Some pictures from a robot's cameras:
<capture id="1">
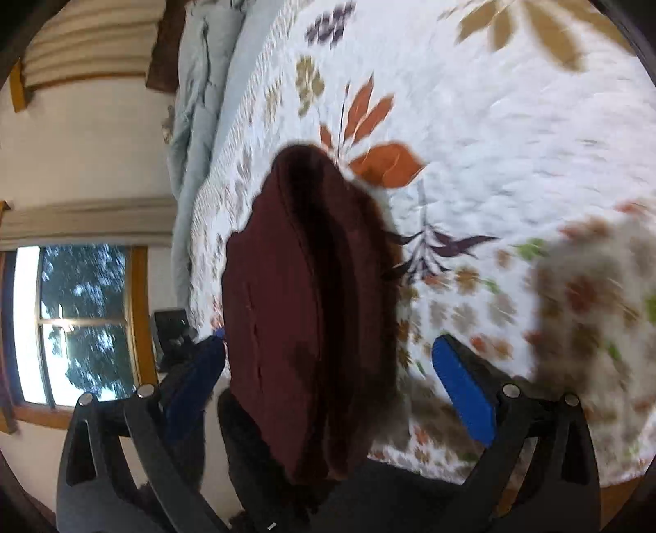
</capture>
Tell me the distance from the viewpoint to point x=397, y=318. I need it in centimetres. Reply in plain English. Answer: 12.6 cm from the camera.
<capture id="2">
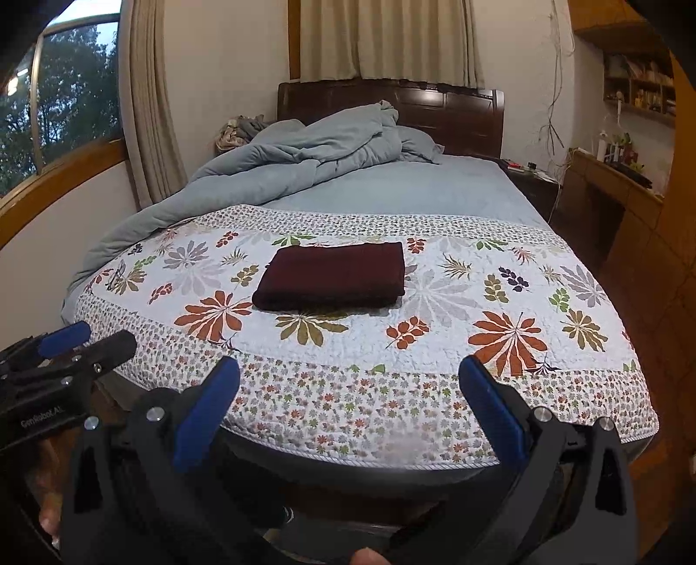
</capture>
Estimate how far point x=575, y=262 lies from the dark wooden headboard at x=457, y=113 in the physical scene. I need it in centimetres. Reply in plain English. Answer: roughly 153.5 cm
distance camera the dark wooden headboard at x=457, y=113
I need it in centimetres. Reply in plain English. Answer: Maybe 156.4 cm.
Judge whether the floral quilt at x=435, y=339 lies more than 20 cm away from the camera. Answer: yep
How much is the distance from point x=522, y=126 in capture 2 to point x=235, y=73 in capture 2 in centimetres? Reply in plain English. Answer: It's about 245.6 cm.
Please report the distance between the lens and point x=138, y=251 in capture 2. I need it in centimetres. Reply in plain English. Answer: It's roughly 73.3 cm from the lens.
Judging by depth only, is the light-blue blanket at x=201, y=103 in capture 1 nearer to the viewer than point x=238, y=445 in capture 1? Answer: nope
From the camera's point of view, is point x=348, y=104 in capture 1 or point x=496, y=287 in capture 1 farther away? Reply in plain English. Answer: Point x=348, y=104 in capture 1 is farther.
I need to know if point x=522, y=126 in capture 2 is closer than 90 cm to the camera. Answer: nope
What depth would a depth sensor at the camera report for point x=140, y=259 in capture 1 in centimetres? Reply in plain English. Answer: Looks like 149.3 cm.
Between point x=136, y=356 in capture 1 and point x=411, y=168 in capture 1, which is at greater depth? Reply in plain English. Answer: Looks like point x=136, y=356 in capture 1.
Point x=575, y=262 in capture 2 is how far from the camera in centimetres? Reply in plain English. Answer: The camera is 61.8 cm from point x=575, y=262 in capture 2.
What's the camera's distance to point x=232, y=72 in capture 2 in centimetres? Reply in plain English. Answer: 159.6 cm from the camera.
